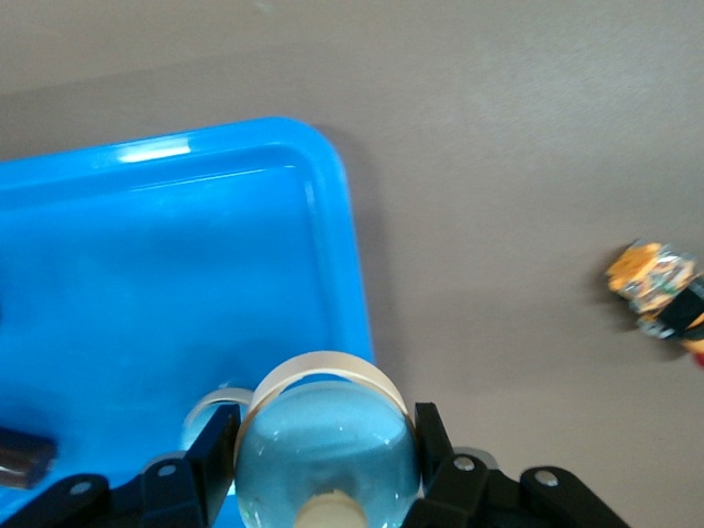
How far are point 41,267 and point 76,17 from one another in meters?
0.15

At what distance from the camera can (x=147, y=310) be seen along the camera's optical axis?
10.72 inches

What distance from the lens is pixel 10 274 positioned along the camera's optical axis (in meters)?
0.27

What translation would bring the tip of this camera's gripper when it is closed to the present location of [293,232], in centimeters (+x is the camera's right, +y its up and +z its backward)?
(-2.6, 7.9, -9.1)

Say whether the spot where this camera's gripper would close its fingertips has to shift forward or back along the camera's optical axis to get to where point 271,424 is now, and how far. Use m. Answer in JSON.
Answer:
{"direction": "back", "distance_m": 0.040}

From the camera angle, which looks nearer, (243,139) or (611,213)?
(243,139)

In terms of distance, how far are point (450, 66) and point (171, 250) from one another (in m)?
0.20

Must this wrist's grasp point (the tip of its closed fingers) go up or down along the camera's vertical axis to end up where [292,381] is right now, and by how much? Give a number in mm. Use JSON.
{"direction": "up", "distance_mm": 22}

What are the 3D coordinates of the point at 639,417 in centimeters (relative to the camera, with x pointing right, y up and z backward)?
(18.2, -9.7, -26.9)

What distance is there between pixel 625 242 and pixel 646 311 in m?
0.04

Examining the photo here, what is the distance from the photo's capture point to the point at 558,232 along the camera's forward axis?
24.8 cm

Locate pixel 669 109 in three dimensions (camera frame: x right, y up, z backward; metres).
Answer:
(0.172, 0.085, -0.231)

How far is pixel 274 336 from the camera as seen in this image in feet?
0.89

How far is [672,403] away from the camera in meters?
0.27

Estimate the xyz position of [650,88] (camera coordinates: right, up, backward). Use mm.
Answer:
(161, 96, -229)

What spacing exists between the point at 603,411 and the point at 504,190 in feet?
0.52

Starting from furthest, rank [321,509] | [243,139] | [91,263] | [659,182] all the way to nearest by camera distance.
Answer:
[91,263] > [659,182] > [243,139] > [321,509]

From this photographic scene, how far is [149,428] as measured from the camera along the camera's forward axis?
29.2 centimetres

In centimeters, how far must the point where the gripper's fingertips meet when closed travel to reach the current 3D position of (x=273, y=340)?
11.6

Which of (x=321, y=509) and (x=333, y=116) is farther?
(x=333, y=116)

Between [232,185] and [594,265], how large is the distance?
219mm

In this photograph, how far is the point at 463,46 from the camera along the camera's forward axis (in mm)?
230

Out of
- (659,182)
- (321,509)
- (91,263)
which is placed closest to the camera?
(321,509)

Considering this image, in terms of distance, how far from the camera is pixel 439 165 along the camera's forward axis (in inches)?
9.62

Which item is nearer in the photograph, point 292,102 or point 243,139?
point 243,139

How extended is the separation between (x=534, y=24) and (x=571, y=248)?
0.12 m

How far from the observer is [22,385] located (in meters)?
0.29
